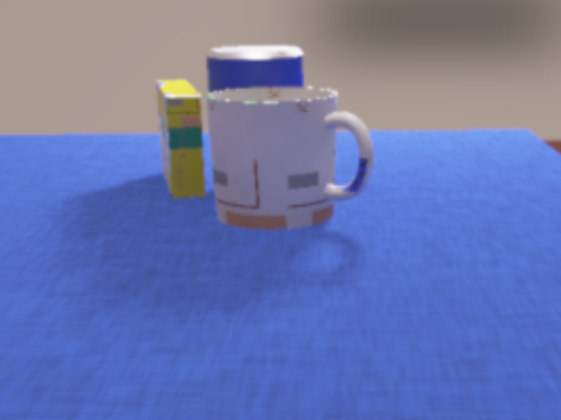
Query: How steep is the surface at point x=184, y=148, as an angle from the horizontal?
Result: Approximately 90°.
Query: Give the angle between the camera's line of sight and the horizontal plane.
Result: Approximately 14°.
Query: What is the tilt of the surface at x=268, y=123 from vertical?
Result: Approximately 1°.
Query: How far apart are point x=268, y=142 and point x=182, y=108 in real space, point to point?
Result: Approximately 0.124 metres.
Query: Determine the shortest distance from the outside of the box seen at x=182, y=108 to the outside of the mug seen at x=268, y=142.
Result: Approximately 0.039 metres.
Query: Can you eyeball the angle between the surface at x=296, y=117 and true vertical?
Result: Approximately 1°.
